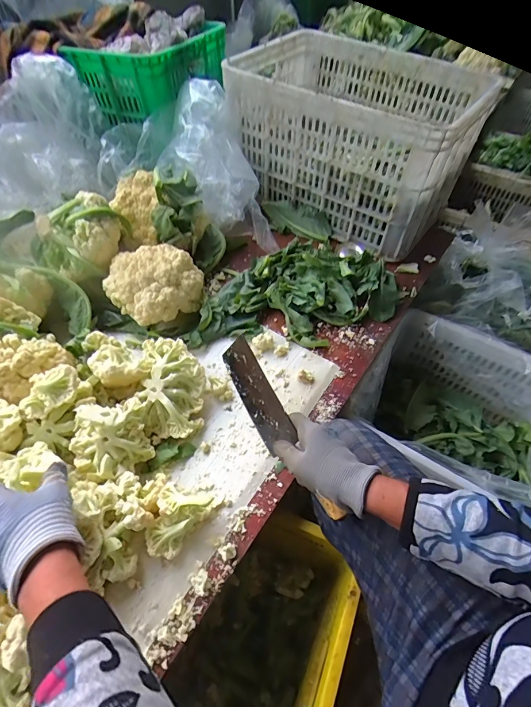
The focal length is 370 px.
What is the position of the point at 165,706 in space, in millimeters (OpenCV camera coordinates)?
(-69, 246, 255)

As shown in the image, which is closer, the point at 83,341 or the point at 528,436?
the point at 83,341

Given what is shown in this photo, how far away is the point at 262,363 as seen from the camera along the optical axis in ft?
2.173

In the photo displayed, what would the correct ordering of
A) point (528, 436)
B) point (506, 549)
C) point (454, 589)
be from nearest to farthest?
point (506, 549) < point (454, 589) < point (528, 436)

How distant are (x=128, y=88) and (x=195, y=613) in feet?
2.931

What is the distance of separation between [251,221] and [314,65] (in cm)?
34.8

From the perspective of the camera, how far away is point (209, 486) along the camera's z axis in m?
0.536

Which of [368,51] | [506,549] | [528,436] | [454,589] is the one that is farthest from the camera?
[528,436]

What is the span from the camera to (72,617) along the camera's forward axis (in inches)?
11.49

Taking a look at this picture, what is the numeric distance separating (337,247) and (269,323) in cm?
24.4

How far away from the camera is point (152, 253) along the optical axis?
0.657 metres

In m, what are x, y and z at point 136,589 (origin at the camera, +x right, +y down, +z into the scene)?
(-0.160, 0.293, 0.456)

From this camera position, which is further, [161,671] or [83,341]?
[83,341]

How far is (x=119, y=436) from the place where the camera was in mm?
514

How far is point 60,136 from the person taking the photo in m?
0.727

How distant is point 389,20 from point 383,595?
1.183 meters

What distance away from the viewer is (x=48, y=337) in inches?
22.42

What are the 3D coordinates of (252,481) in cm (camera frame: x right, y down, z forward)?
(-1.9, 18.9, 54.3)

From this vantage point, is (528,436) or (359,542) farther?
(528,436)

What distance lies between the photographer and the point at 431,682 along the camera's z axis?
0.343m

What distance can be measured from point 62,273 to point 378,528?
653 mm

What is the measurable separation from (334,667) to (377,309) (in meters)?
0.554

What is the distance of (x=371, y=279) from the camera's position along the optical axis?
2.301ft
